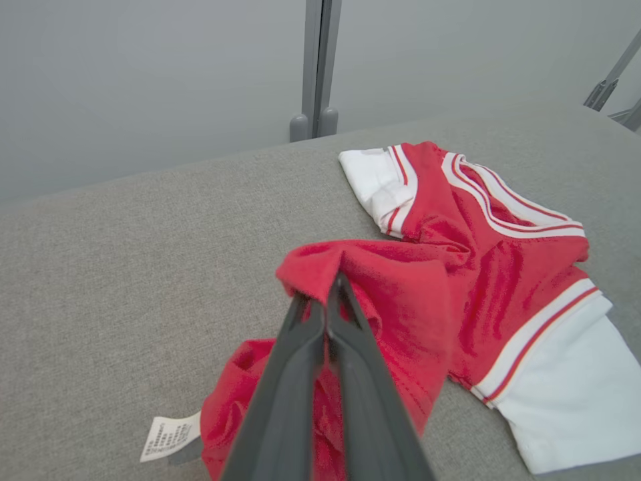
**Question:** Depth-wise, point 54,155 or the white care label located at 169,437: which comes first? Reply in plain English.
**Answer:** Checking point 54,155 against the white care label located at 169,437, the one with less depth is the white care label located at 169,437.

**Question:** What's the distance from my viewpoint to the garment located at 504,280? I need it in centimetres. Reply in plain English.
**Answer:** Looking through the camera, the garment located at 504,280 is about 25.7 centimetres away.

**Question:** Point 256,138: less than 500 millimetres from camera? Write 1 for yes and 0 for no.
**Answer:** 0

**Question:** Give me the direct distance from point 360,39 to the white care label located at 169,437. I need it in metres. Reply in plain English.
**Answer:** The direct distance between point 360,39 and the white care label located at 169,437 works out to 0.643 metres.

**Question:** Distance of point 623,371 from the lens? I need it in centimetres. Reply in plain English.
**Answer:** The z-distance from the camera to point 623,371 is 23.0 centimetres.

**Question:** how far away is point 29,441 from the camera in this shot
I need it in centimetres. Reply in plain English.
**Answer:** Looking through the camera, point 29,441 is about 18.1 centimetres away.

